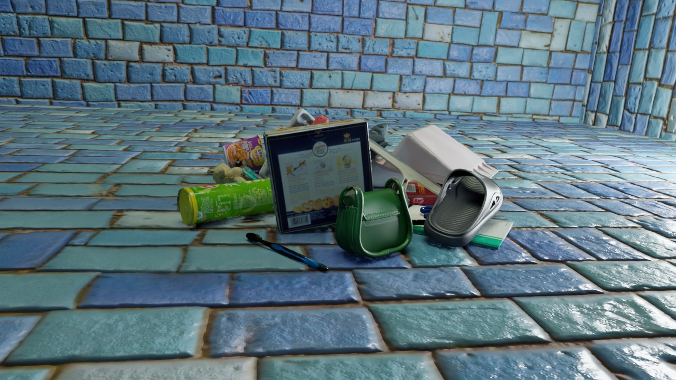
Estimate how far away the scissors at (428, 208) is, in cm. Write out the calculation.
Edge pixels: (422, 215), (500, 217)
Real size parallel to the image plane ≈ 15.8 cm
Size in pixels = sqrt((500 - 422)^2 + (217 - 215)^2) = 78 px
Focal length ≈ 480 px
Distance from the camera = focal length * real size / size in pixels = 480 * 15.8 / 78 = 97.2 cm
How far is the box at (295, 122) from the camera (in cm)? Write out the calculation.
Edge pixels: (259, 174), (323, 115)
Real size parallel to the image plane ≈ 20.7 cm
Size in pixels = sqrt((323 - 259)^2 + (174 - 115)^2) = 87 px
Distance from the camera = focal length * real size / size in pixels = 480 * 20.7 / 87 = 114.2 cm
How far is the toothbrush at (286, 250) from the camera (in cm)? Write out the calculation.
Edge pixels: (246, 234), (328, 270)
Real size parallel to the image plane ≈ 14.3 cm
Size in pixels = sqrt((328 - 246)^2 + (270 - 234)^2) = 90 px
Distance from the camera = focal length * real size / size in pixels = 480 * 14.3 / 90 = 76.3 cm
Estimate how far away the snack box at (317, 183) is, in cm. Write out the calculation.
Edge pixels: (270, 183), (371, 168)
Real size parallel to the image plane ≈ 18.3 cm
Size in pixels = sqrt((371 - 270)^2 + (183 - 168)^2) = 102 px
Distance from the camera = focal length * real size / size in pixels = 480 * 18.3 / 102 = 86.1 cm
